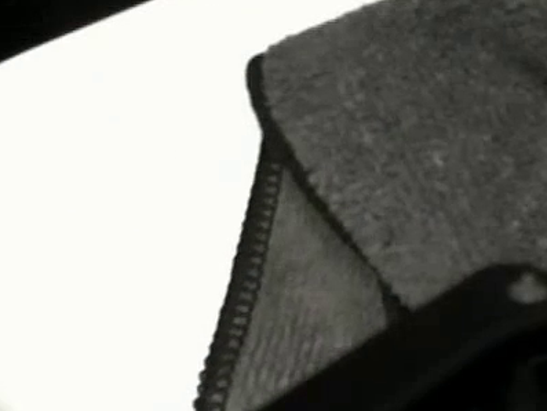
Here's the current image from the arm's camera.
**For this image, determine the depth of the cloth at <484, 120>. In cm, please.**
16 cm

**Depth to pixel <473, 200>, please. In cm, please.**
16 cm

**How far apart are pixel <126, 173> and the cloth at <484, 120> in real space, point to point, in cm?**
10 cm

**What's the distance from my viewpoint to pixel <143, 254>, in cm?**
23 cm

**Could you estimate how far pixel <160, 338> is from the camera, in cm?**
22 cm

**distance pixel <50, 146> and pixel <160, 338>
In cm, please.**
6 cm

